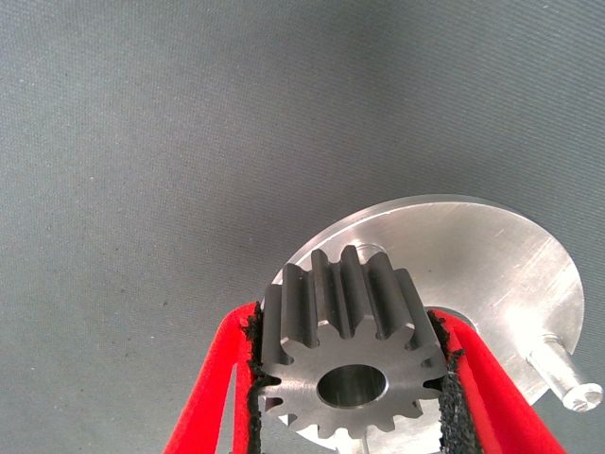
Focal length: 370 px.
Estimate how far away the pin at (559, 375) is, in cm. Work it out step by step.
Actual size ≈ 1.2 cm
Edge pixels: (548, 385), (573, 364)
Apparent size = √((573 - 548)² + (385 - 364)²) = 33 px
Depth = focal length · actual size / apparent size = 370 · 1.2 / 33 = 13.5 cm
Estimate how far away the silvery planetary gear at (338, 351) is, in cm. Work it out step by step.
Actual size ≈ 3.7 cm
Edge pixels: (261, 359), (437, 341)
Apparent size = √((437 - 261)² + (359 - 341)²) = 177 px
Depth = focal length · actual size / apparent size = 370 · 3.7 / 177 = 7.7 cm
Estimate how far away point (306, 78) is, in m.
0.110
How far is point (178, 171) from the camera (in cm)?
11.9
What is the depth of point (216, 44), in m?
0.104
